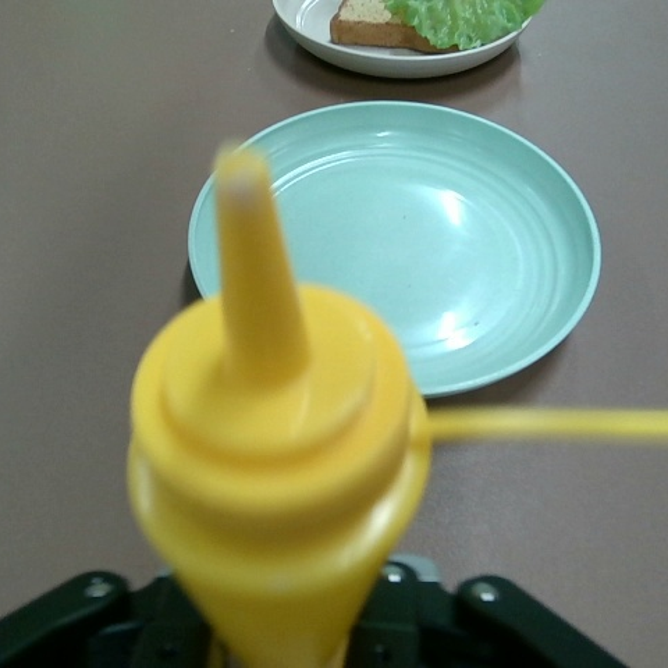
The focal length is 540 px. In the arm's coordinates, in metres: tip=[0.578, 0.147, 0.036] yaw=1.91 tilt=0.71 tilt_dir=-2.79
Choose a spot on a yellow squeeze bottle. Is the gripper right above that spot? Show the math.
Yellow squeeze bottle: at (280, 444)
Where the gripper would land: (311, 532)
Gap right in the image ≈ 0.000 m
Gap up in the image ≈ -0.006 m, ignoring height (the point only appears above the landing spot because of the viewpoint)
Image right, in the arm's axes = (cos(yaw), sin(yaw)) = (cos(1.91), sin(1.91)) = (-0.333, 0.943)
Image up, in the arm's axes = (-sin(yaw), cos(yaw)) = (-0.943, -0.333)
Move = gap right * image right + gap up * image up = 0.000 * (-0.333, 0.943) + (-0.006) * (-0.943, -0.333) = (0.006, 0.002) m
Goal = tip + move = (0.578, 0.147) + (0.006, 0.002) = (0.584, 0.149) m
Distance to move = sqrt(0.006^2 + 0.002^2) = 0.006 m
Lined up (within 0.02 m)? 0.006 < 0.02, so yes
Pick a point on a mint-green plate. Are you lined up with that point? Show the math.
Mint-green plate: at (419, 209)
Where the gripper would land: (311, 532)
Gap right in the image ≈ 0.054 m
Gap up in the image ≈ 0.183 m
Image right, in the arm's axes = (cos(yaw), sin(yaw)) = (cos(1.91), sin(1.91)) = (-0.333, 0.943)
Image up, in the arm's axes = (-sin(yaw), cos(yaw)) = (-0.943, -0.333)
Move = gap right * image right + gap up * image up = 0.054 * (-0.333, 0.943) + 0.183 * (-0.943, -0.333) = (-0.191, -0.010) m
Goal = tip + move = (0.578, 0.147) + (-0.191, -0.010) = (0.387, 0.137) m
Distance to move = sqrt((-0.191)^2 + (-0.010)^2) = 0.191 m
Lined up (within 0.02 m)? 0.191 >= 0.02, so no
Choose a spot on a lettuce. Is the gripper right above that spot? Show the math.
Lettuce: at (465, 24)
Where the gripper would land: (311, 532)
Gap right in the image ≈ 0.098 m
Gap up in the image ≈ 0.345 m
Image right, in the arm's axes = (cos(yaw), sin(yaw)) = (cos(1.91), sin(1.91)) = (-0.333, 0.943)
Image up, in the arm's axes = (-sin(yaw), cos(yaw)) = (-0.943, -0.333)
Move = gap right * image right + gap up * image up = 0.098 * (-0.333, 0.943) + 0.345 * (-0.943, -0.333) = (-0.358, -0.022) m
Goal = tip + move = (0.578, 0.147) + (-0.358, -0.022) = (0.220, 0.125) m
Distance to move = sqrt((-0.358)^2 + (-0.022)^2) = 0.359 m
Lined up (within 0.02 m)? 0.359 >= 0.02, so no
